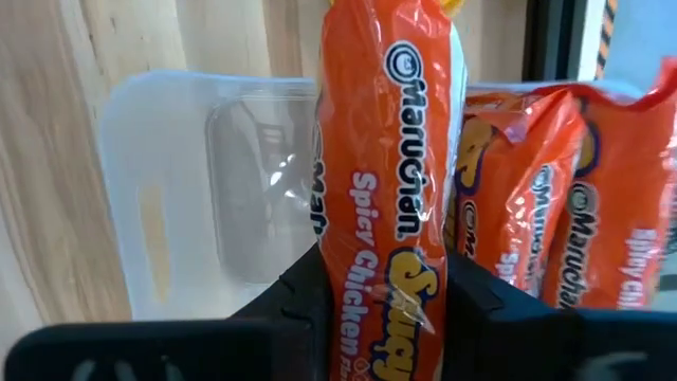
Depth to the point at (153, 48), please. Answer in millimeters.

Around 178 mm.

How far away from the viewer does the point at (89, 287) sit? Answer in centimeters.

Around 21.4 cm.

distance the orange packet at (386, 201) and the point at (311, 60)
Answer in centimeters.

Around 14.2 cm.

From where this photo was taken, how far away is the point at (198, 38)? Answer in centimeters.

Around 17.9 cm.

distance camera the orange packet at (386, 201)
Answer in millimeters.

Around 68 mm.

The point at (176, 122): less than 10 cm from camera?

No.

